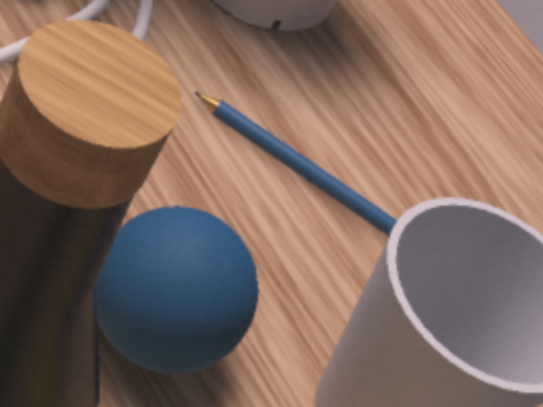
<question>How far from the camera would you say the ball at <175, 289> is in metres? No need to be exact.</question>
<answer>Roughly 0.47 metres.</answer>
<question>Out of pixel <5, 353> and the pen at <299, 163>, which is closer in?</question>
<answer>Pixel <5, 353>.</answer>
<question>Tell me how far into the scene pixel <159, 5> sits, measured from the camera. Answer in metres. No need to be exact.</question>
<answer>Roughly 0.63 metres.</answer>
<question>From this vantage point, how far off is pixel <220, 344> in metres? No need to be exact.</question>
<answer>Roughly 0.49 metres.</answer>
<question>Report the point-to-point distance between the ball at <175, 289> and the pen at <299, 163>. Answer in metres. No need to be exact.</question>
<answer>Roughly 0.14 metres.</answer>
